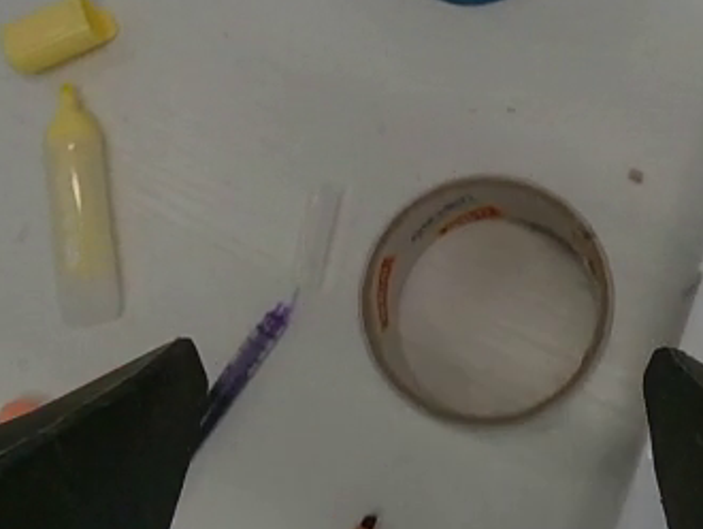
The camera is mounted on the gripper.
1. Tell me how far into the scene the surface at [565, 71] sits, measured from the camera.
32.4 cm
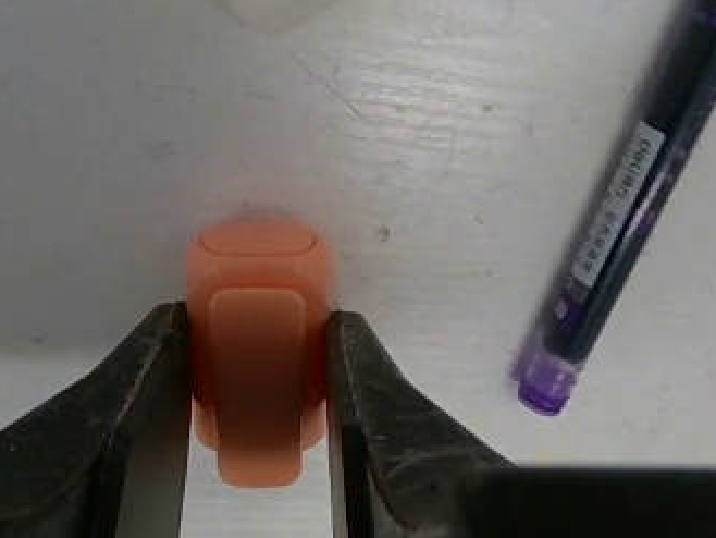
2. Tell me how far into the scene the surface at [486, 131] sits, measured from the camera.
14.4 cm
